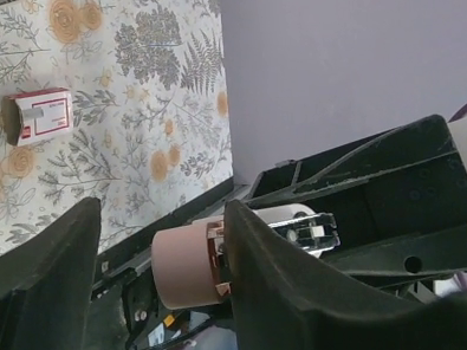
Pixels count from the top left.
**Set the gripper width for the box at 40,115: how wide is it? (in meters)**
My estimate is 0.041 m.

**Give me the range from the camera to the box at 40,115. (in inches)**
That's 15.2 in.

